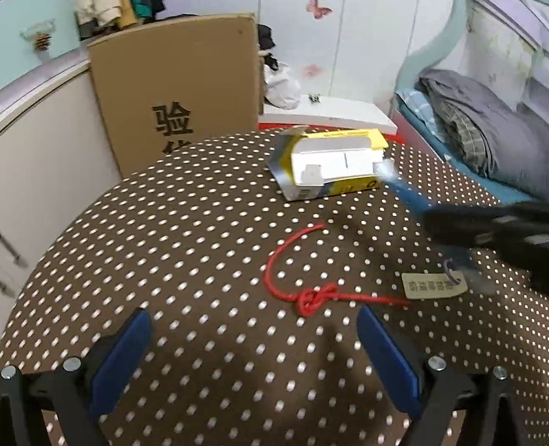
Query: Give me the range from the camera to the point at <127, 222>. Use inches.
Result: Around 7.0 inches.
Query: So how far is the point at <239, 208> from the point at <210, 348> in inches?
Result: Close to 4.2 inches.
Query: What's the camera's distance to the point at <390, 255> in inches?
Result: The camera is 6.9 inches from the point at <390, 255>.
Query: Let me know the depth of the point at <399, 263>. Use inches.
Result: About 6.8 inches.
